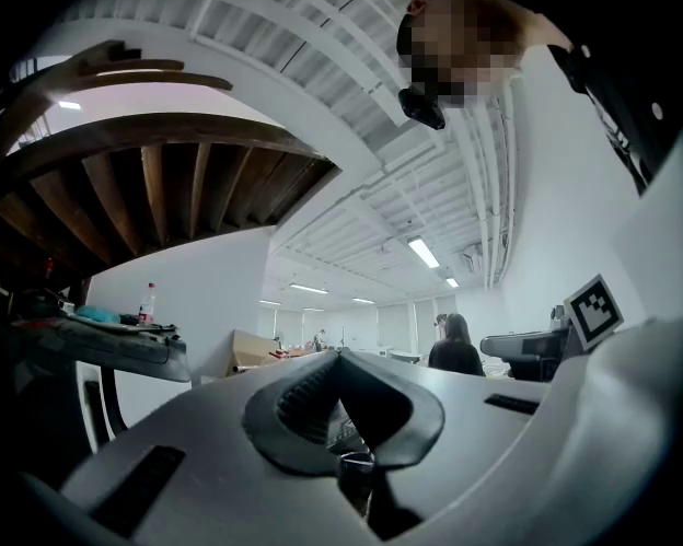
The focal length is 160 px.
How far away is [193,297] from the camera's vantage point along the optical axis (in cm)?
125.6

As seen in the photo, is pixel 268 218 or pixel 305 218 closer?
pixel 305 218

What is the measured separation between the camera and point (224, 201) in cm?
110.0

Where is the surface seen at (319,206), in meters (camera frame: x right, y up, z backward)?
(-0.230, 0.688, -1.614)

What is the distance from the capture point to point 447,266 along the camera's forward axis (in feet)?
12.010

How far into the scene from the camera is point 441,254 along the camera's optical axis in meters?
3.059

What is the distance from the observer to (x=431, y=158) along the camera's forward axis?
126.1cm

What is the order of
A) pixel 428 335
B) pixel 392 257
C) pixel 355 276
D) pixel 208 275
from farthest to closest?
pixel 428 335 > pixel 355 276 > pixel 392 257 > pixel 208 275

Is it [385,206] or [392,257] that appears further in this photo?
[392,257]

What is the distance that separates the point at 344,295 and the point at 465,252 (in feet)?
13.097

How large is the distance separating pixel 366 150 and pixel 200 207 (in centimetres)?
143.5

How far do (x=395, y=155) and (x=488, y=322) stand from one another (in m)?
5.513

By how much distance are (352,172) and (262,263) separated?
1.478m

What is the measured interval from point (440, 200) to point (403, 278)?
313.4cm

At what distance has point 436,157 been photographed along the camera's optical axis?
1.239 metres

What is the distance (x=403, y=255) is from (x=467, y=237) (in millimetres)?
1254

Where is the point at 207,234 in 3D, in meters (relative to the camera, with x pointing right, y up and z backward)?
(-1.390, 0.395, -1.407)

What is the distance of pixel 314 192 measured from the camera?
4.893 ft

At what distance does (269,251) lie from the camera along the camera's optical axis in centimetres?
252.2

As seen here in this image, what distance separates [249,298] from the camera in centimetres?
172.4

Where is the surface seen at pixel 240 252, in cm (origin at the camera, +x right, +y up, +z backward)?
(-117.0, 23.9, -172.2)

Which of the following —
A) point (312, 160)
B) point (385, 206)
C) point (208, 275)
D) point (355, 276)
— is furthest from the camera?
point (355, 276)

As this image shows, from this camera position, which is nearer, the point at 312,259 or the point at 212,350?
the point at 212,350
